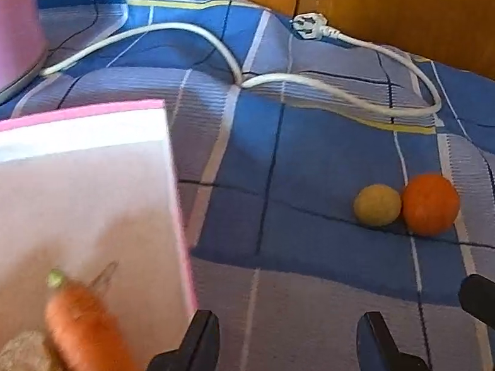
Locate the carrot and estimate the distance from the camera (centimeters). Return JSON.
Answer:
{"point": [88, 344], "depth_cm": 12.8}
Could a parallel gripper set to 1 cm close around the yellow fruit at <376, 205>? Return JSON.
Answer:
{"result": false}
